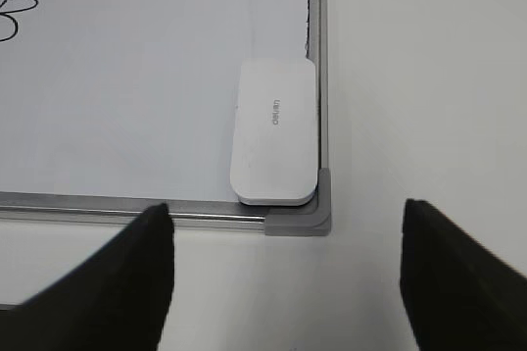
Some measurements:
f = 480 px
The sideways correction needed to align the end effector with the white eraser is 5 millimetres left.
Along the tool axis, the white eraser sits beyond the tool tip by 192 millimetres.
